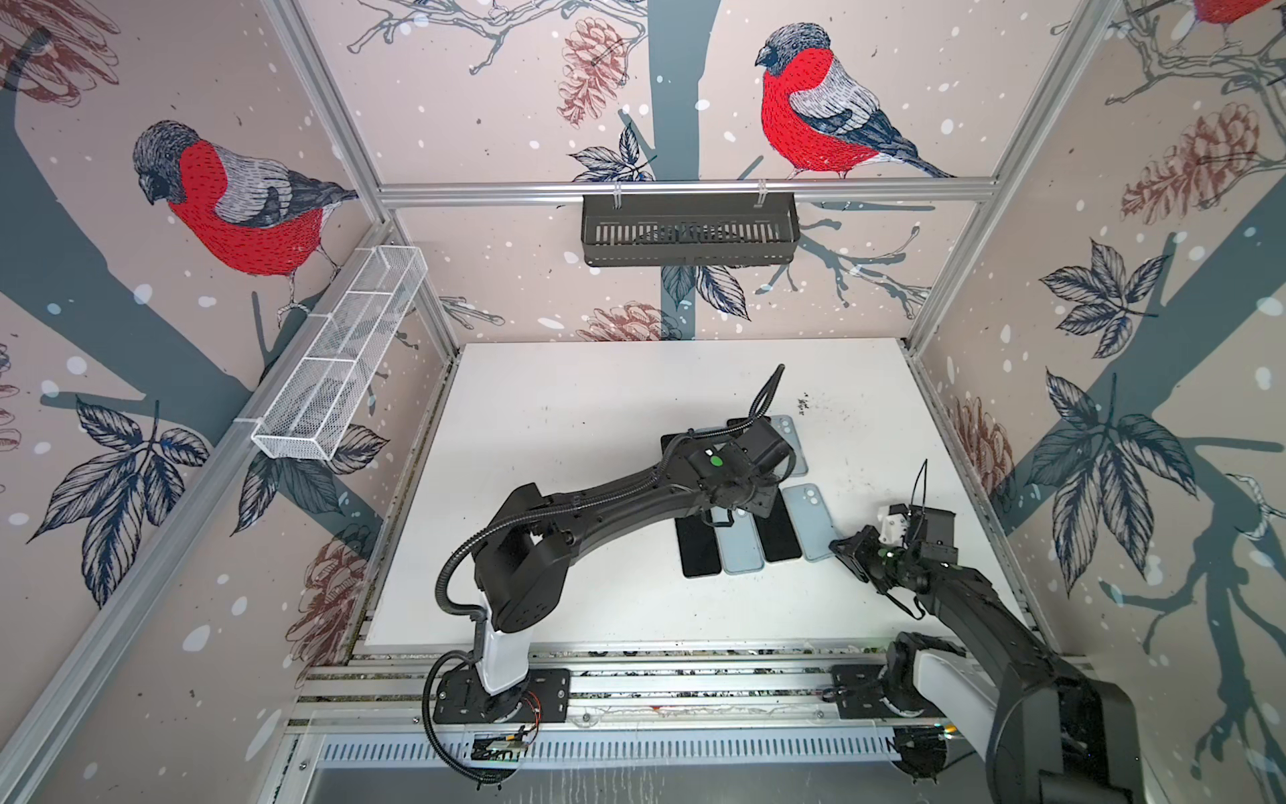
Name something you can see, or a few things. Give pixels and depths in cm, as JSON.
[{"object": "black wire basket", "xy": [694, 233], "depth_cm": 109.1}]
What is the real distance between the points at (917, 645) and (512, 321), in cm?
106.5
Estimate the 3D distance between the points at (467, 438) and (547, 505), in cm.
65.9
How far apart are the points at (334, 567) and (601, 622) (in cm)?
47.4
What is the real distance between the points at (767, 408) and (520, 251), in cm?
71.8
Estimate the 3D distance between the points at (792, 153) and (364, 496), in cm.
105.9
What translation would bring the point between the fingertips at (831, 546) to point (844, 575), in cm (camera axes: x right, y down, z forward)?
1.1, 4.0, -3.5
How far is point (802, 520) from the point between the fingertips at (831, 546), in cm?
7.7
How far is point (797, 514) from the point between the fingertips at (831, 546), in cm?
8.9
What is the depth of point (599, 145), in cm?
93.4
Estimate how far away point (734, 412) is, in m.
1.123
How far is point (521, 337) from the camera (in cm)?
129.7
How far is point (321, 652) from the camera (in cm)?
80.4
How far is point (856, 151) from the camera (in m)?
0.937
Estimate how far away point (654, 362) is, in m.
1.229
